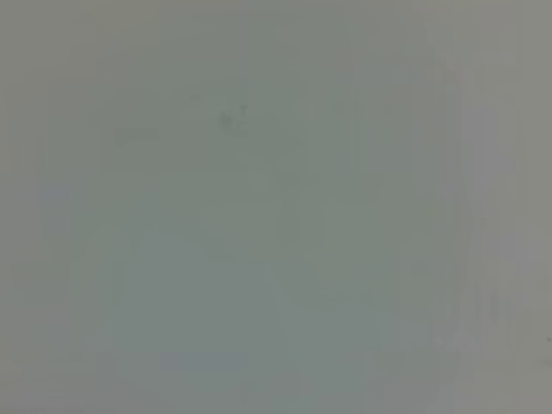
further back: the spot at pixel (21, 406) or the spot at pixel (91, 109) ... spot at pixel (91, 109)
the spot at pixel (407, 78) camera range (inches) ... 20
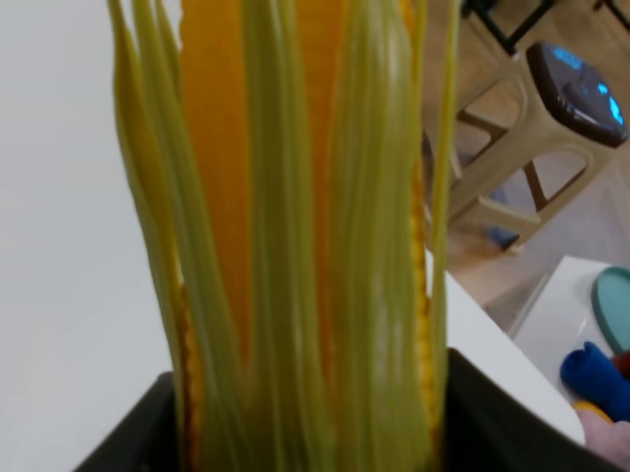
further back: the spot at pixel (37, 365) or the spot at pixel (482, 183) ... spot at pixel (482, 183)
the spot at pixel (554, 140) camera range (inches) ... 55
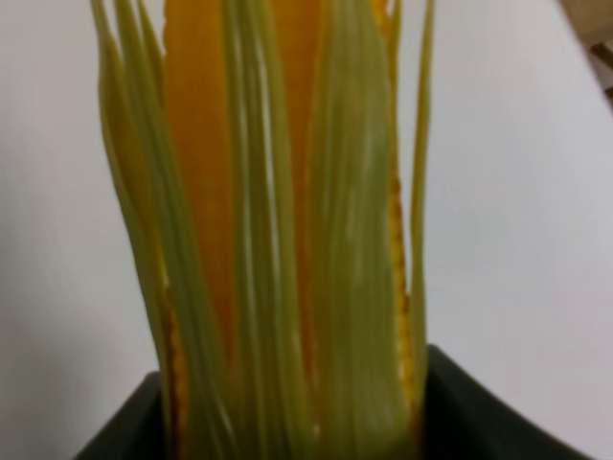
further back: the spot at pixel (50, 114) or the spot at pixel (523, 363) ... spot at pixel (523, 363)
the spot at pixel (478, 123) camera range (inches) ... 11
